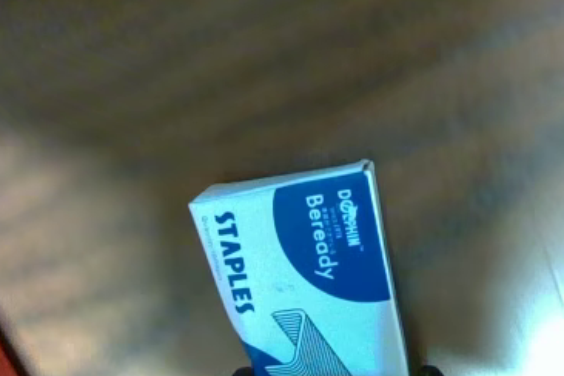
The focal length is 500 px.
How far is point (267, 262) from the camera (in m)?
0.079
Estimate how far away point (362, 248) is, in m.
0.077
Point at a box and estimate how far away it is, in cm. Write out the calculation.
Location: (287, 227)
Endpoints: (243, 338), (396, 311)
Span in the image = √((396 - 243)² + (338 - 311)²) = 155 px
True span ≈ 2.6 cm
Distance from the camera = focal length × true span / span in the image = 500 × 2.6 / 155 = 8.4 cm
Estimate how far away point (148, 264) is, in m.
0.101
